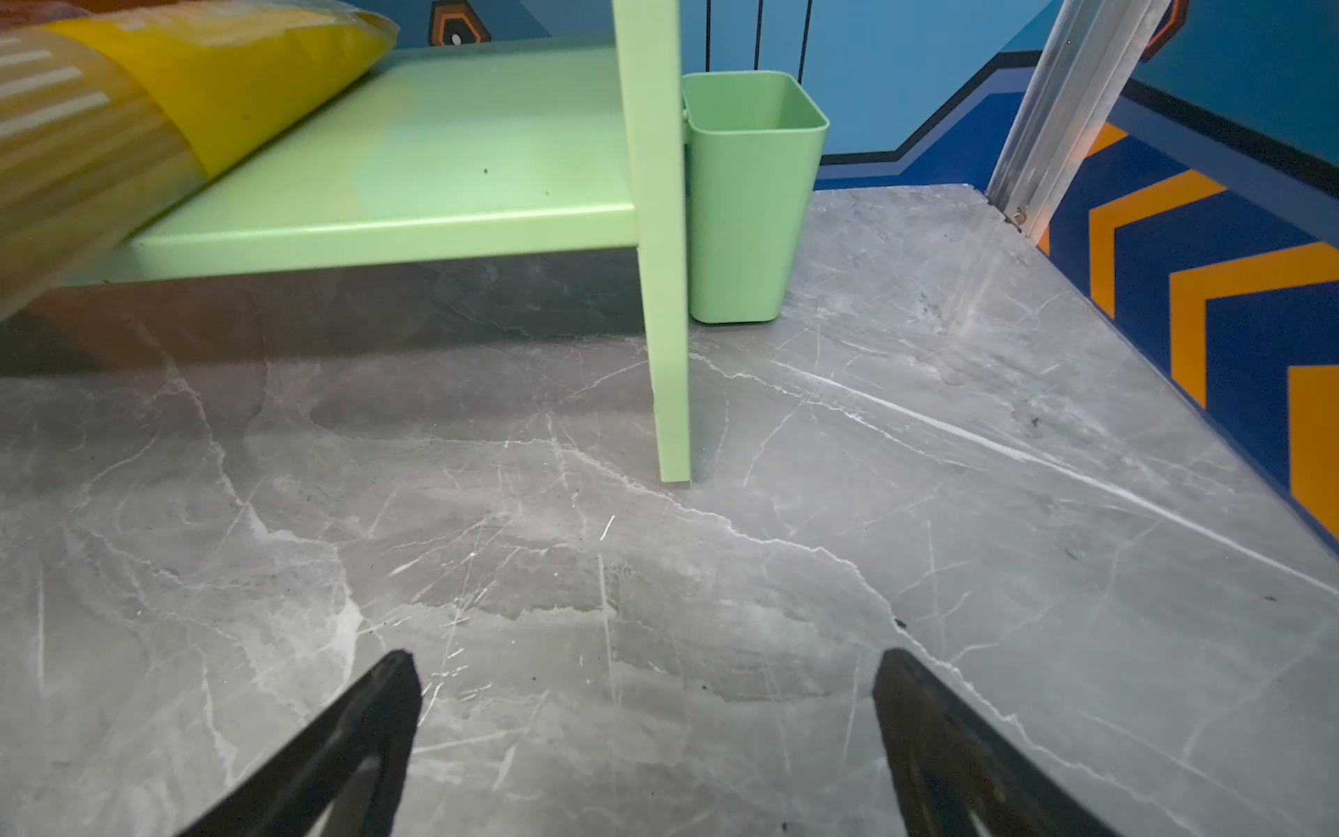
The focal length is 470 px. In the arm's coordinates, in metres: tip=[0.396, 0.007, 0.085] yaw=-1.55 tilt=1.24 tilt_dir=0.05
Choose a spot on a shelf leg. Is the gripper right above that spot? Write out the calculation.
Shelf leg: pixel (653, 44)
Where the gripper would land: (662, 753)
Error right in the image: about 0.007 m
Error up in the image: about 0.085 m
Image right, in the arm's axes = (cos(yaw), sin(yaw)) = (cos(-1.55), sin(-1.55)) = (0.021, -1.000)
Image up, in the arm's axes = (-sin(yaw), cos(yaw)) = (1.000, 0.021)
Move = error right * image right + error up * image up = 0.007 * (0.021, -1.000) + 0.085 * (1.000, 0.021) = (0.085, -0.005) m
New position = tip + move = (0.396, 0.007) + (0.085, -0.005) = (0.481, 0.002) m
Length of the move = sqrt(0.085^2 + (-0.005)^2) = 0.085 m
Lined up (within 0.02 m)? 0.085 >= 0.02, so no
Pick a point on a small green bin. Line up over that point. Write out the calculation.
Small green bin: pixel (736, 137)
Where the gripper would land: (662, 753)
Error right in the image: about 0.040 m
Error up in the image: about 0.187 m
Image right, in the arm's axes = (cos(yaw), sin(yaw)) = (cos(-1.55), sin(-1.55)) = (0.021, -1.000)
Image up, in the arm's axes = (-sin(yaw), cos(yaw)) = (1.000, 0.021)
Move = error right * image right + error up * image up = 0.040 * (0.021, -1.000) + 0.187 * (1.000, 0.021) = (0.188, -0.036) m
New position = tip + move = (0.396, 0.007) + (0.188, -0.036) = (0.584, -0.029) m
Length of the move = sqrt(0.188^2 + (-0.036)^2) = 0.191 m
Lined up already (within 0.02 m)? 0.191 >= 0.02, so no
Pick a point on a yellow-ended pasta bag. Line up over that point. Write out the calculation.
Yellow-ended pasta bag: pixel (141, 97)
Where the gripper would land: (662, 753)
Error right in the image: about -0.131 m
Error up in the image: about 0.114 m
Image right, in the arm's axes = (cos(yaw), sin(yaw)) = (cos(-1.55), sin(-1.55)) = (0.021, -1.000)
Image up, in the arm's axes = (-sin(yaw), cos(yaw)) = (1.000, 0.021)
Move = error right * image right + error up * image up = -0.131 * (0.021, -1.000) + 0.114 * (1.000, 0.021) = (0.111, 0.133) m
New position = tip + move = (0.396, 0.007) + (0.111, 0.133) = (0.507, 0.140) m
Length of the move = sqrt(0.111^2 + 0.133^2) = 0.173 m
Lined up already (within 0.02 m)? 0.173 >= 0.02, so no
